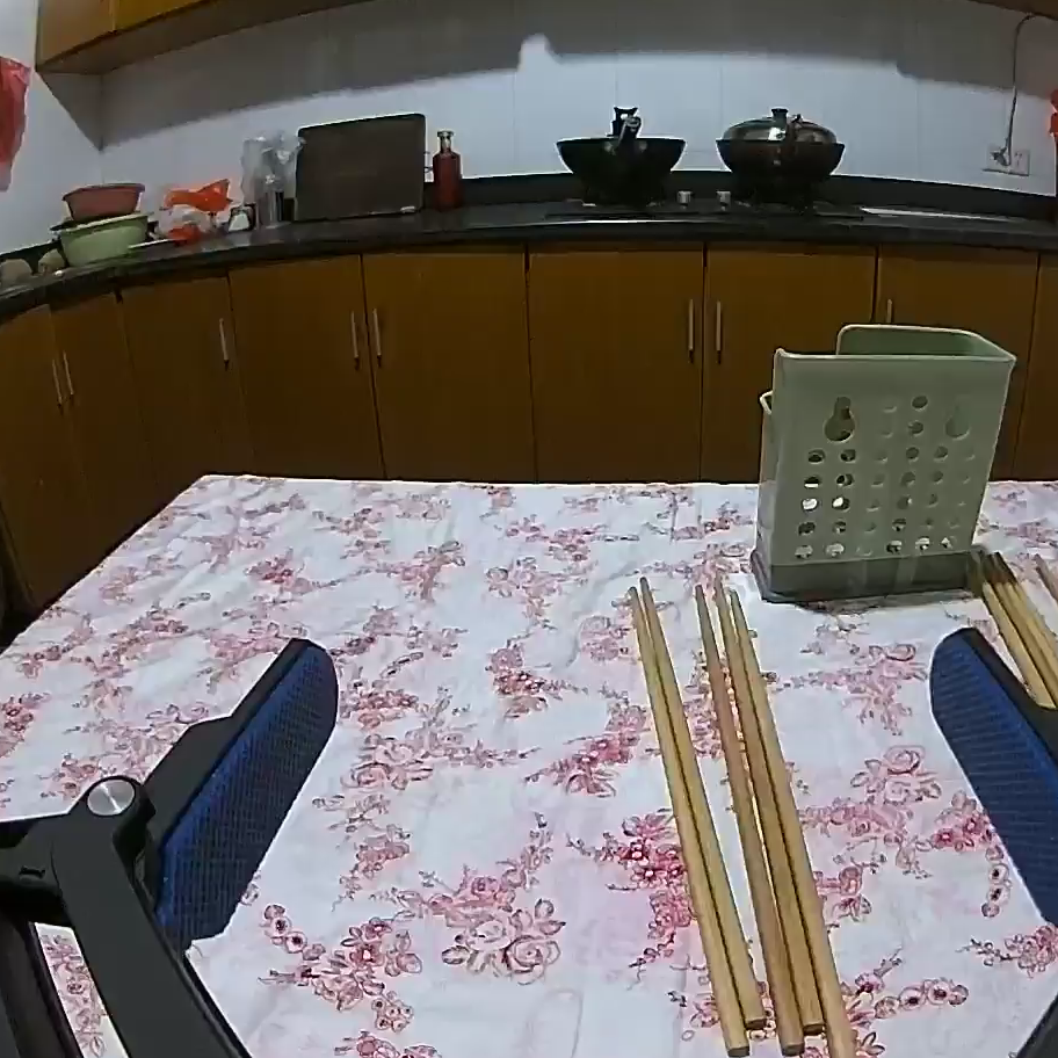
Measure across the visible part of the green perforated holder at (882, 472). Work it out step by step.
True size ≈ 15.8 cm
Edges: (876, 594), (891, 326)
Size in pixels = √((891 − 876)² + (594 − 326)²) = 268 px
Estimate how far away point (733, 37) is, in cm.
184.3
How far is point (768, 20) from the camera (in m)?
1.822
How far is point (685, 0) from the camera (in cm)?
181.0
